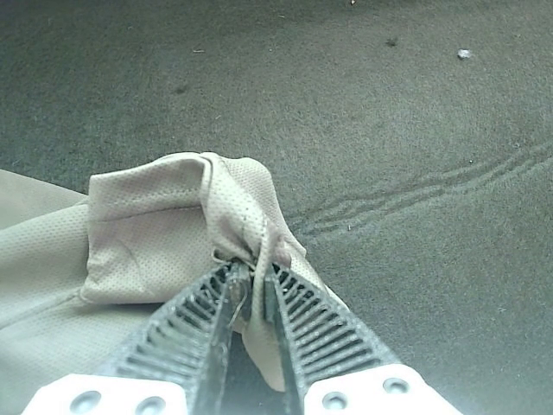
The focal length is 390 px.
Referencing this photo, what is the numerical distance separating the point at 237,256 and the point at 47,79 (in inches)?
7.87

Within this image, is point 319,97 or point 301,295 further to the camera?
point 319,97

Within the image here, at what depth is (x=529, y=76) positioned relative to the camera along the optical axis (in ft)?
0.921

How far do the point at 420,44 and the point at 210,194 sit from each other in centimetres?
23.0

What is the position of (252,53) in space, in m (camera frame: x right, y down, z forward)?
(-0.013, -0.101, 0.266)

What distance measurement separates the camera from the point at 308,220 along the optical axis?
0.228 m

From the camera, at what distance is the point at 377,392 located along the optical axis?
0.227ft

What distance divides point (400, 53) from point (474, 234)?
135 mm

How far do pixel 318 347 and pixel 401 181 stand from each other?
17.9cm

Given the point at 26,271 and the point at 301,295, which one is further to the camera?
the point at 26,271

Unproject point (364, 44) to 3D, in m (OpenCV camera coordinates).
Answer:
(0.065, -0.111, 0.277)

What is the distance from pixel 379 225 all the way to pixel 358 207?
16mm

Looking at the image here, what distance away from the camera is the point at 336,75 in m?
0.266

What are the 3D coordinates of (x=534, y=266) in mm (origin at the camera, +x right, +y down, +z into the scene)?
(154, 38, 230)

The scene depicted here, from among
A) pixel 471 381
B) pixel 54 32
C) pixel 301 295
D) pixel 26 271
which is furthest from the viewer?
pixel 54 32

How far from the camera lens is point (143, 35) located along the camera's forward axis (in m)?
0.263

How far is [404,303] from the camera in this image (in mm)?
217

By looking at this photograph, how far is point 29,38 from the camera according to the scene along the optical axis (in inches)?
10.04

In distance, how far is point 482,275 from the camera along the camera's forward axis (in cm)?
22.6

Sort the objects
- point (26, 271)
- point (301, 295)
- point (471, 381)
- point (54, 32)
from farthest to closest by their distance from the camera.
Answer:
point (54, 32) > point (471, 381) > point (26, 271) > point (301, 295)

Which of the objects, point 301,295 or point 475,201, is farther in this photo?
point 475,201

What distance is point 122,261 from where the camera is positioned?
5.77 inches

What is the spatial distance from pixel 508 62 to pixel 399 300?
196 mm
